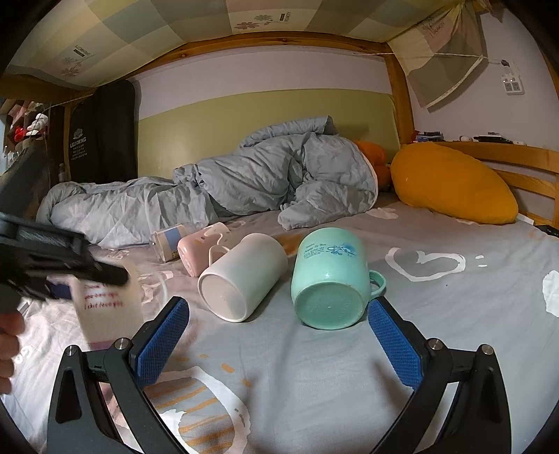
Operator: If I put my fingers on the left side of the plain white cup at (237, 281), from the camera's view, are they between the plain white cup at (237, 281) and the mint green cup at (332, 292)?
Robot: No.
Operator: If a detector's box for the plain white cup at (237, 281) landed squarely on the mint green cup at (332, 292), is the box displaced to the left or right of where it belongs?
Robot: Right.
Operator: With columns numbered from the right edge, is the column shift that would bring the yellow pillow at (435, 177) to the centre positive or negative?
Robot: Positive.
